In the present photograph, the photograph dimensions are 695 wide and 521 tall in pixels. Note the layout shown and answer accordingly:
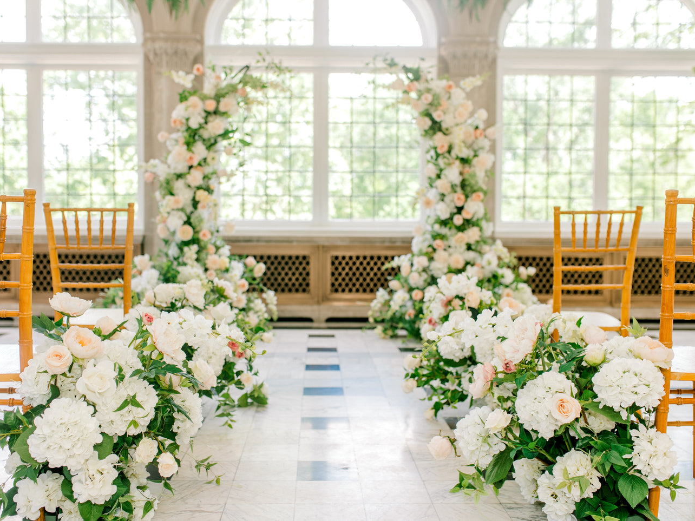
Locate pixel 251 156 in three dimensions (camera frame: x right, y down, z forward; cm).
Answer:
(-89, -96, 559)

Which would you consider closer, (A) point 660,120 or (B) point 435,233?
(B) point 435,233

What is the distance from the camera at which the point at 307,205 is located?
18.6ft

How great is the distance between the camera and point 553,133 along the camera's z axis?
18.9 feet

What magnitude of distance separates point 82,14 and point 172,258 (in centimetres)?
273

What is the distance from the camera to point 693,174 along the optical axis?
5844 mm

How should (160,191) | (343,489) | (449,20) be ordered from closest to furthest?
1. (343,489)
2. (160,191)
3. (449,20)

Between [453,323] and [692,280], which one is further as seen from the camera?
[692,280]

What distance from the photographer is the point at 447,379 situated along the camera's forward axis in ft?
8.74

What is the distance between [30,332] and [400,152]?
169 inches

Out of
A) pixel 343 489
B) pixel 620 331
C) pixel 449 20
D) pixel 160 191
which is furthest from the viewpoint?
pixel 449 20

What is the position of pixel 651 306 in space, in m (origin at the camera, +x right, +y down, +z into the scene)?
(2.71, 0.41, 5.49)

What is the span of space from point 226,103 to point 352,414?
2250mm

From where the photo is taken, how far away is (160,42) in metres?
5.17

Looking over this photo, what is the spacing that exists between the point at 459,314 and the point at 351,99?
3515 millimetres

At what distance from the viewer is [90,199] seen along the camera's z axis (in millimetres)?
5580

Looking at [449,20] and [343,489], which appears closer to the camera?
[343,489]

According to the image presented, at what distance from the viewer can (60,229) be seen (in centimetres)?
538

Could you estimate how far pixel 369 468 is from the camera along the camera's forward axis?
2.25 metres

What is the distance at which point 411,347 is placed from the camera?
14.5ft

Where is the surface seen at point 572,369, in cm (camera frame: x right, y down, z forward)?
(64, 31, 175)

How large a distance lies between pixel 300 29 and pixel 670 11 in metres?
3.44

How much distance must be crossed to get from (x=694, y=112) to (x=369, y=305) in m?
3.58
